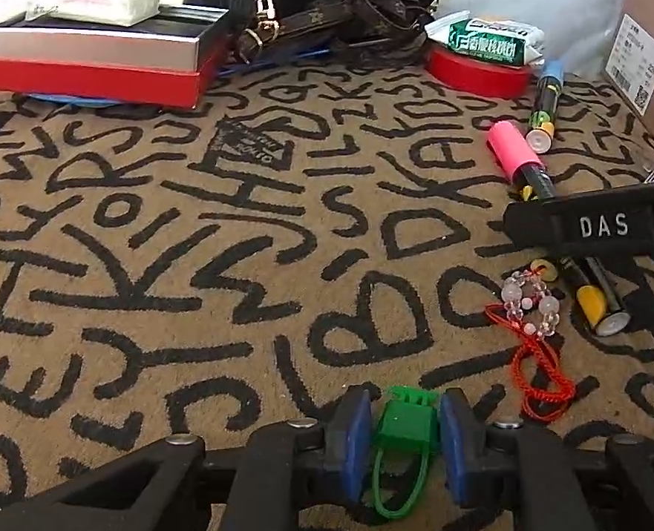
(1) Of the two, the spot at pixel (625, 160) and the yellow-ended marker near (596, 297), which is closest to the camera?
Solution: the yellow-ended marker near (596, 297)
(2) Camera distance of the small green plastic clip near (407, 426)?
Solution: 14.1 cm
(3) Depth of the spot at pixel (1, 345) from the viewer?
Solution: 16.4 cm
(4) How far is the spot at pixel (452, 8) from where the picture was taken?
Solution: 38.9 cm
(5) Which of the spot at pixel (117, 90) and the spot at pixel (220, 42) is at the front, depth-wise?
Solution: the spot at pixel (117, 90)
(6) What distance is the spot at pixel (565, 132) from the camera at?
Solution: 31.1 cm
(7) Estimate how far from the lens the spot at pixel (571, 226) is.
Solution: 15.1 cm
